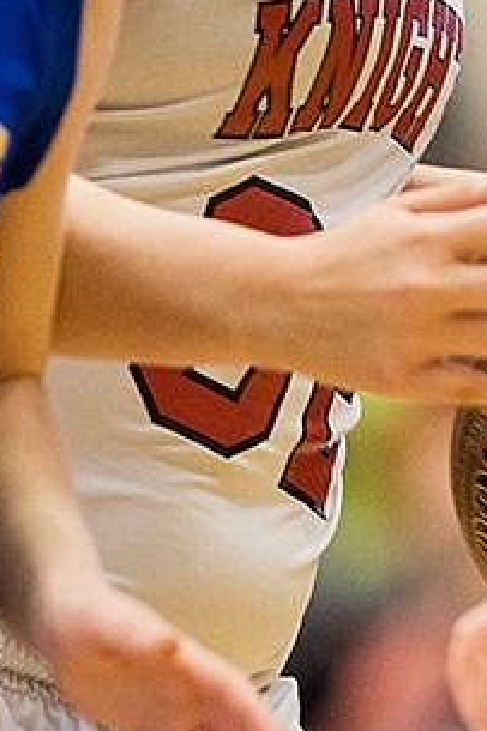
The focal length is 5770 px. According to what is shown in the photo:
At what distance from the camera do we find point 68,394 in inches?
217

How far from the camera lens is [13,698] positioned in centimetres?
547

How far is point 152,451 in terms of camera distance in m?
5.51

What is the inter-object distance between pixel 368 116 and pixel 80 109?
4.72 ft

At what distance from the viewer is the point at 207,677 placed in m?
3.83

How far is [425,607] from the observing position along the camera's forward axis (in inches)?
556

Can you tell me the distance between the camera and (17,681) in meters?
5.48

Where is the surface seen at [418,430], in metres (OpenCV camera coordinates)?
(0.42, 0.16, 13.95)

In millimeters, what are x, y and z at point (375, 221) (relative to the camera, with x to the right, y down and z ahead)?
(97, -106, 4236)

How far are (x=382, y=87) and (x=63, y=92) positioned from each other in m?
1.47

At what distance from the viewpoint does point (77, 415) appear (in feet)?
18.1

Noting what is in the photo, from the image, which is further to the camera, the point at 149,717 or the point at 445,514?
the point at 445,514

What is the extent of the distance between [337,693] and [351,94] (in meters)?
8.56

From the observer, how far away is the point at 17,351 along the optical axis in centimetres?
441

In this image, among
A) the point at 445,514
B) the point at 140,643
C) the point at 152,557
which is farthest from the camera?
the point at 445,514

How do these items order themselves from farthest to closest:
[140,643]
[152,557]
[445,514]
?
[445,514], [152,557], [140,643]

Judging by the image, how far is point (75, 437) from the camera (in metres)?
5.51

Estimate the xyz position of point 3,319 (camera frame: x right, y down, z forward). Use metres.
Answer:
(-0.18, -0.03, 4.37)

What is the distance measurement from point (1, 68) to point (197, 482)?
57.3 inches

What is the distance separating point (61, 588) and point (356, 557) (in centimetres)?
1017

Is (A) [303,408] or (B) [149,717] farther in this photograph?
(A) [303,408]

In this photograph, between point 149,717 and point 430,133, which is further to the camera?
point 430,133

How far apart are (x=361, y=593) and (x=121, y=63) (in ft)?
28.5
